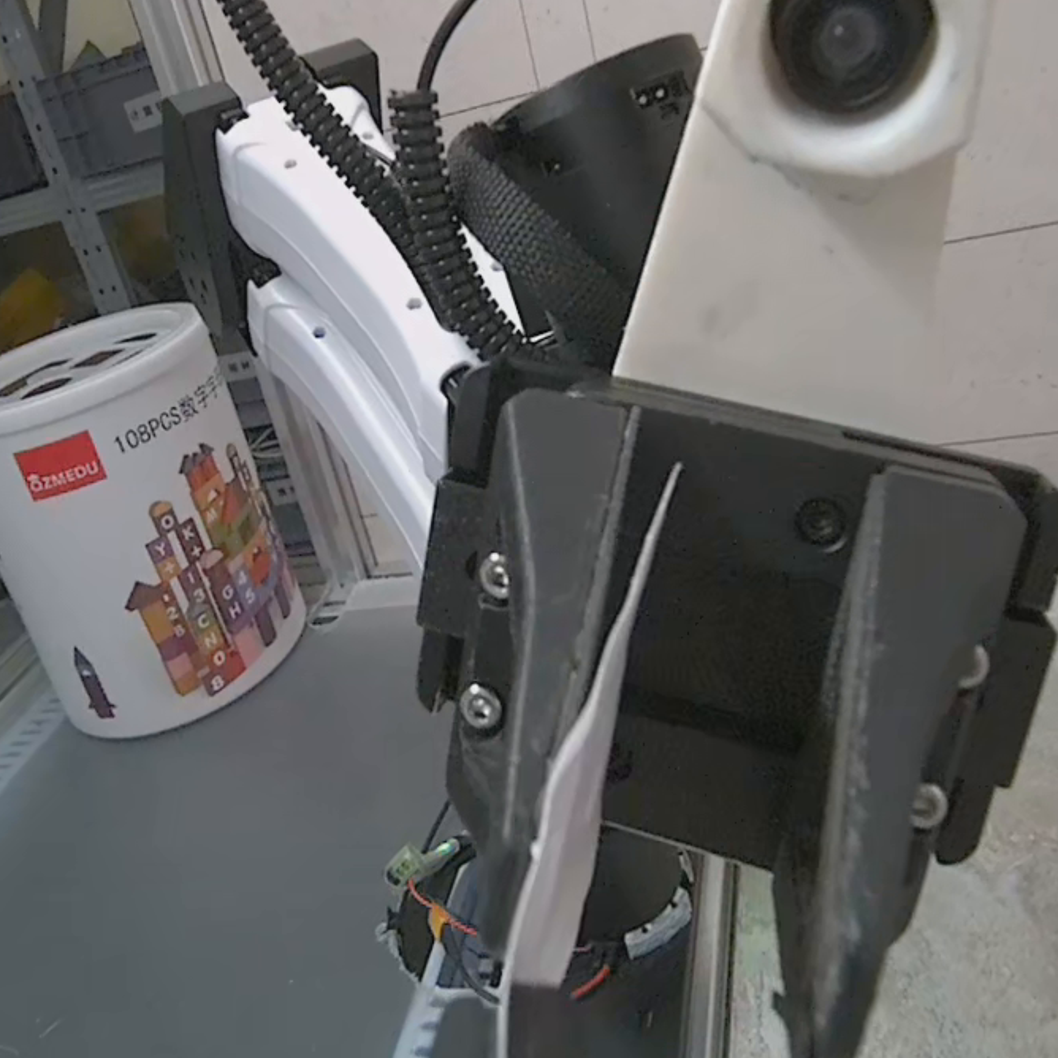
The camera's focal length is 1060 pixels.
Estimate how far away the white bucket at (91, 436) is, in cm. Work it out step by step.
Real size ~ 26.6 cm
Edges: (50, 336), (188, 720)
Apparent size = sqrt((188 - 50)**2 + (720 - 336)**2) = 408 px
Distance from the camera = focal length * real size / apparent size = 1060 * 26.6 / 408 = 69.1 cm
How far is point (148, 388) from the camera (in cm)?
64.6
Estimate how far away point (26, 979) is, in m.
0.541
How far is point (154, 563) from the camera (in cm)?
66.5
